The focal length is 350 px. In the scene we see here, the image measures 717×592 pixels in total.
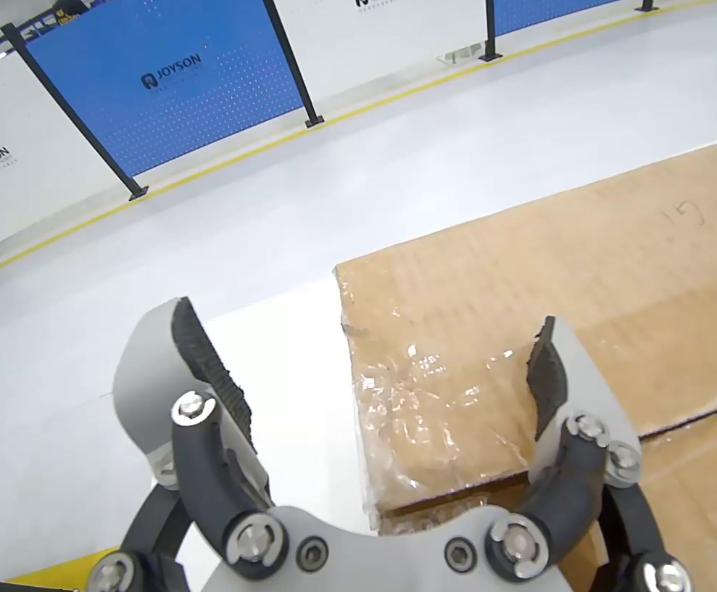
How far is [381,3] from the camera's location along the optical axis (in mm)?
2284

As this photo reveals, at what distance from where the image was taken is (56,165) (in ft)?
8.07

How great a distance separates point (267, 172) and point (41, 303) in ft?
4.94

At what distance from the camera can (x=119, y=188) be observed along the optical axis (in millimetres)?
2649

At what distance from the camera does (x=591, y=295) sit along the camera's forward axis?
123 millimetres

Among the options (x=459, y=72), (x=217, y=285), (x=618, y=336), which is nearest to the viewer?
(x=618, y=336)

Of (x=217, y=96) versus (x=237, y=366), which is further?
(x=217, y=96)

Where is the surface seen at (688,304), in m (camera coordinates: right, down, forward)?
(0.116, 0.002, 0.109)

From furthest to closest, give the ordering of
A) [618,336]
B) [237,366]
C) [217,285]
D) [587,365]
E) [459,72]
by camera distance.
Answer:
1. [459,72]
2. [217,285]
3. [237,366]
4. [618,336]
5. [587,365]

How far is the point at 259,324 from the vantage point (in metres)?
0.40

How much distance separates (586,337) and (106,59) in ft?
9.81

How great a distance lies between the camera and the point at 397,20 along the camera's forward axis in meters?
2.36

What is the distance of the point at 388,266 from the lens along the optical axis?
0.16 m

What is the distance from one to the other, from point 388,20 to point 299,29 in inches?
23.71

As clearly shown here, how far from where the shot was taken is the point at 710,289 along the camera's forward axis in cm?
11.0

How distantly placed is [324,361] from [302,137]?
2502 mm

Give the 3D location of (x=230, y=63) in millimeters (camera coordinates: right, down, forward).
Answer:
(-833, -1507, 2328)

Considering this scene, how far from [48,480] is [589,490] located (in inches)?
67.30

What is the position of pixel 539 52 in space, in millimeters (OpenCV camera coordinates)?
(1324, -1802, 2464)

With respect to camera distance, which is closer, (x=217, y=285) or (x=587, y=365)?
(x=587, y=365)

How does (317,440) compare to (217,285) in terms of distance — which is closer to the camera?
(317,440)

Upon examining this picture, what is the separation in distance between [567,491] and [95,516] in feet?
4.80

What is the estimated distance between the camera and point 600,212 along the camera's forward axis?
0.487ft
